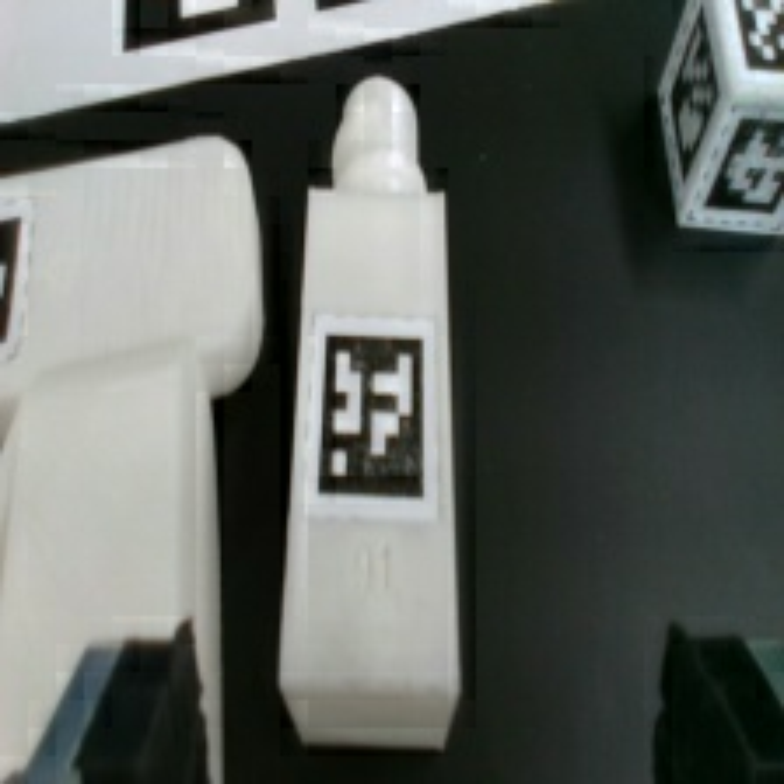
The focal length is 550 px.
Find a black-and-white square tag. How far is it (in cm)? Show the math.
Position in the image: (372, 446)
Edges: (314, 414), (433, 418)
Span in the image = √((433 - 314)² + (418 - 414)²) = 119 px
True span ≈ 2.2 cm
Depth = focal length × true span / span in the image = 550 × 2.2 / 119 = 10.2 cm
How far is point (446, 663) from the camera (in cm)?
9.0
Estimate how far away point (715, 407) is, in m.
0.14
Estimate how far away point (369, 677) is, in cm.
8.9
